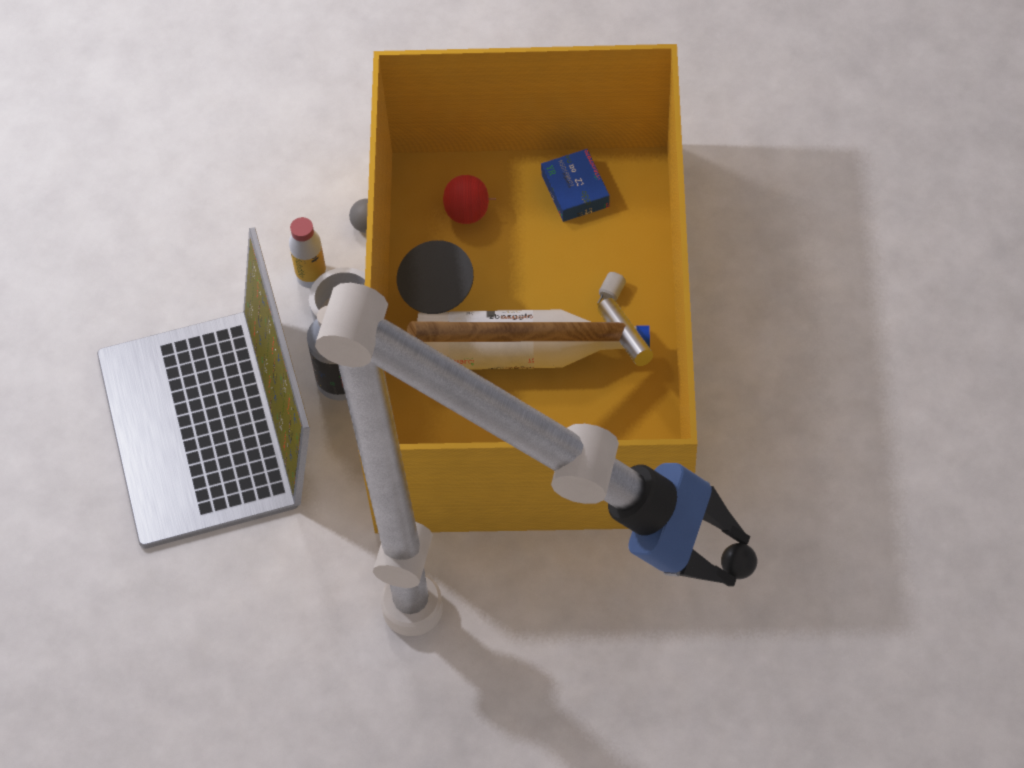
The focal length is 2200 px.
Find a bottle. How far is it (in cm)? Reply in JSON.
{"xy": [306, 252], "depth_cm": 291.2}
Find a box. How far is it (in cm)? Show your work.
Pixel: (575, 185)
Edge pixels: (551, 196), (599, 174)
Size in the image = √((599 - 551)² + (196 - 174)²) = 53 px
Real size ≈ 7.4 cm
Depth = focal length × real size / size in the image = 2200 × 7.4 / 53 = 307.2 cm
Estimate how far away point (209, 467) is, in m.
2.834
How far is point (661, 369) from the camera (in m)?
2.896
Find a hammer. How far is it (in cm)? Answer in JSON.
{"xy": [543, 332], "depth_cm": 277.7}
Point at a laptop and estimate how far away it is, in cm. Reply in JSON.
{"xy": [209, 419], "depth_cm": 287.0}
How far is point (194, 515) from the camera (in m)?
2.801
